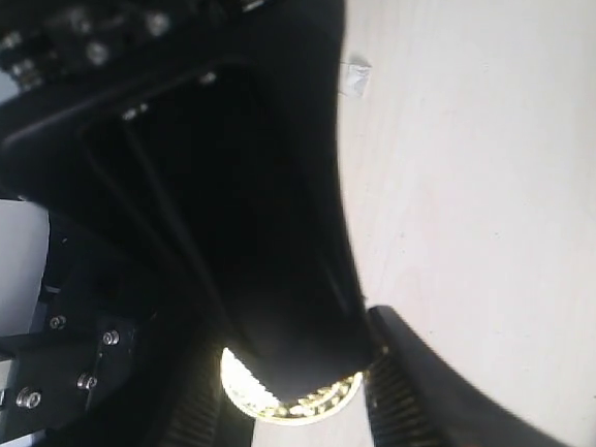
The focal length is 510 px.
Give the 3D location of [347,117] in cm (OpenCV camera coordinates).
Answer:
(2.8, -6.1, 28.8)

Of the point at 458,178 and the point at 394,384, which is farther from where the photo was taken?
the point at 458,178

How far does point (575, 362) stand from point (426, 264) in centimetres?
8.0

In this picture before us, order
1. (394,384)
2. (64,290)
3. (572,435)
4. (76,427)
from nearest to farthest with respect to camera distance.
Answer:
(76,427) → (394,384) → (572,435) → (64,290)

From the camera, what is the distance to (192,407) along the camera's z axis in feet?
0.294

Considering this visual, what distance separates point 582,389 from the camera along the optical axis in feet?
0.798

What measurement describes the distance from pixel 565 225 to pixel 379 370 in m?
0.187

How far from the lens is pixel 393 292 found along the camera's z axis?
0.274 meters

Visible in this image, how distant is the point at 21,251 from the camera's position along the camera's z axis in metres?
0.290

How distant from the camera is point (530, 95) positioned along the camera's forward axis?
0.258 meters

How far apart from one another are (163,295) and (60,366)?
74 millimetres

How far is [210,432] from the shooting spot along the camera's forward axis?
0.107 metres

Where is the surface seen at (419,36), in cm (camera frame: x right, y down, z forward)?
(6.7, -10.2, 27.7)

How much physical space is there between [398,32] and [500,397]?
19.7 centimetres

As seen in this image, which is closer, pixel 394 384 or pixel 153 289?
pixel 394 384

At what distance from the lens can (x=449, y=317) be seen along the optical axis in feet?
0.866

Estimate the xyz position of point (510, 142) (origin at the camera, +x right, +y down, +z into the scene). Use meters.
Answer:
(0.108, -0.041, 0.260)

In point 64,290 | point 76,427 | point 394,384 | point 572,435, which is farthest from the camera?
point 64,290

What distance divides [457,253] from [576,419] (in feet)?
0.299

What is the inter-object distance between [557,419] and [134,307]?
23.1cm

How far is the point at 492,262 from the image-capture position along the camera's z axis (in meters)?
0.259

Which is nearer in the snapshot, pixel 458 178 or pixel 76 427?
pixel 76 427

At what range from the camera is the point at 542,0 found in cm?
26.2
